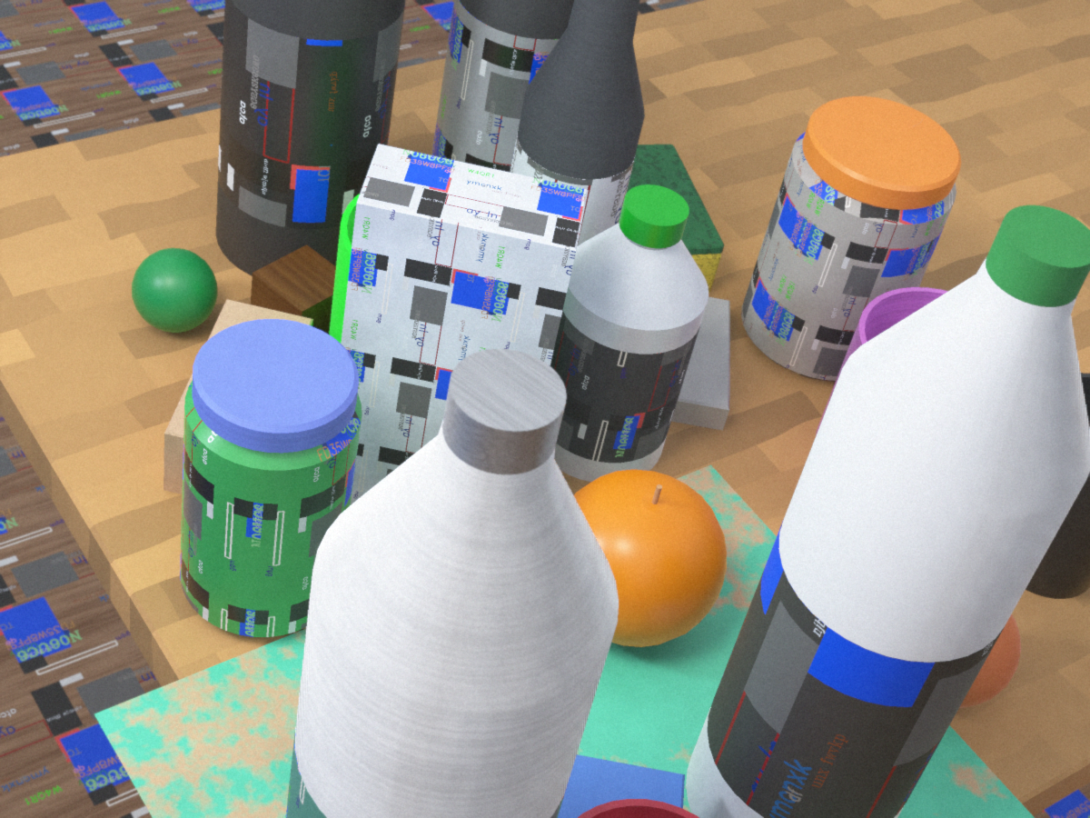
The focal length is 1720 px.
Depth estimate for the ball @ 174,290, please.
Approx. 33.5 inches
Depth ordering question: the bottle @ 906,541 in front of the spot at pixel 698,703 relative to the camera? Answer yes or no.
Yes
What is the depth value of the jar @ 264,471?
Approx. 26.5 inches
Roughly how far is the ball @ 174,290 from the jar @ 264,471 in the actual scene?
Approx. 8.3 inches
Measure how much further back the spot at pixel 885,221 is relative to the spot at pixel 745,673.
Approx. 7.7 inches
